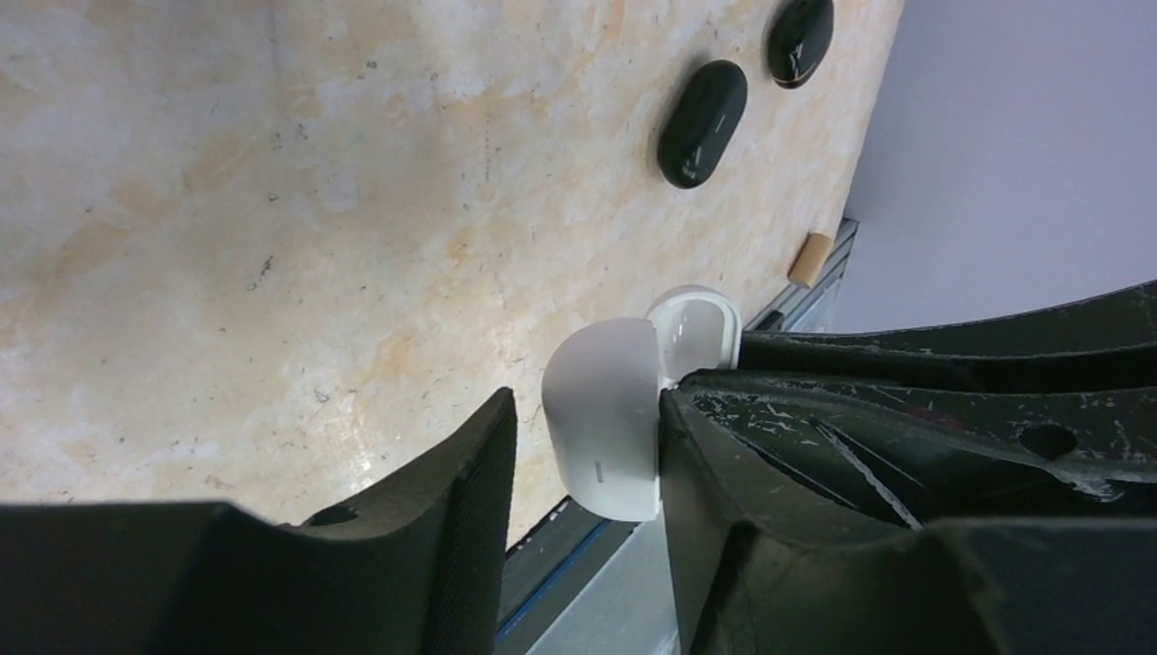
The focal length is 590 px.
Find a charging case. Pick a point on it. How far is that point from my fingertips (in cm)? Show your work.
Where the fingertips would meet: pixel (588, 404), depth: about 14.9 cm
Charging case: pixel (624, 358), depth: about 12.3 cm
Forward = object depth - fingertip depth = 12.3 - 14.9 = -2.6 cm
Right of the fingertips: about 0.7 cm
Down from the fingertips: about -1.3 cm
Straight-line distance = sqrt(forward^2 + right^2 + down^2) = sqrt((-2.6)^2 + 0.7^2 + (-1.3)^2) = 3.0 cm
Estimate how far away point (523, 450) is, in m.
0.320
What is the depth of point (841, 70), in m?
0.468
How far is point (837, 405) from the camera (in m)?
0.139
